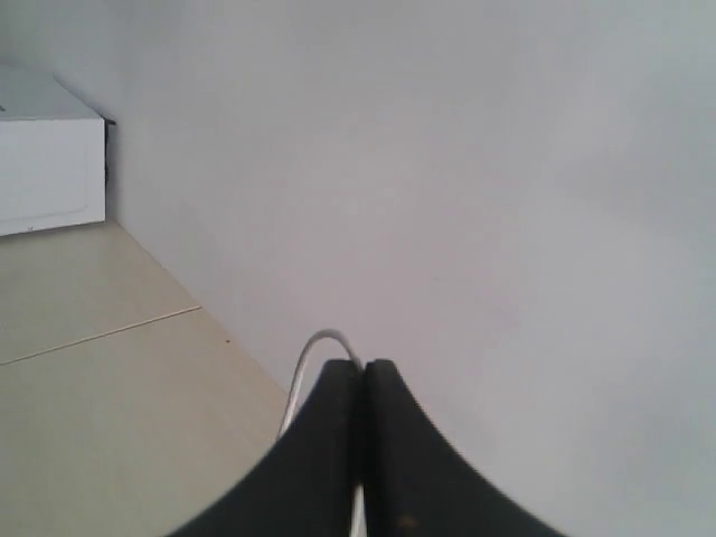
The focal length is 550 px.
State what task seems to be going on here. No clear task is visible; the gripper is just near a mostly empty surface and a wall.
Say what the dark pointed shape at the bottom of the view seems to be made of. It looks like dark plastic or rubber, though it is too blurry to be certain.
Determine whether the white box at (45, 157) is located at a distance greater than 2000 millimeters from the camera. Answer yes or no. no
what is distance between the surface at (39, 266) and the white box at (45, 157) roughly 238 millimeters
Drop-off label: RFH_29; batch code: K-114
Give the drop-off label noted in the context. RFH_29
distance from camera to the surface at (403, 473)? roughly 75 millimeters
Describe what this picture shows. A tilted view shows a pale beige surface against a plain light grey wall, with a white box-like object at the left and a dark, blurry gripper with a thin pale looped cable or wire at the bottom.
